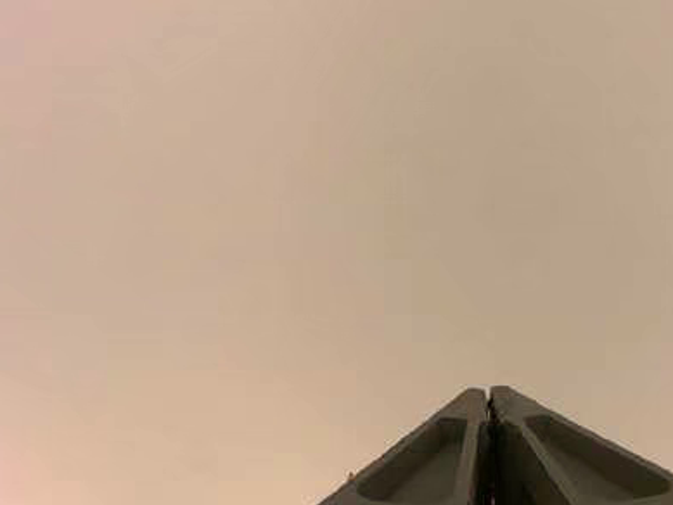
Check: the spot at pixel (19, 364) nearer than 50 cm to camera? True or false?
False.
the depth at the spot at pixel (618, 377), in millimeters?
594 mm.
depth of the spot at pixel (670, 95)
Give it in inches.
20.8 in.
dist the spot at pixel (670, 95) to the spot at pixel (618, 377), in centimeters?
23.5 cm.
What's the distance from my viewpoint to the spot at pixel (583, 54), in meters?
0.532 m.
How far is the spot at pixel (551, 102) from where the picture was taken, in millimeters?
544 mm.
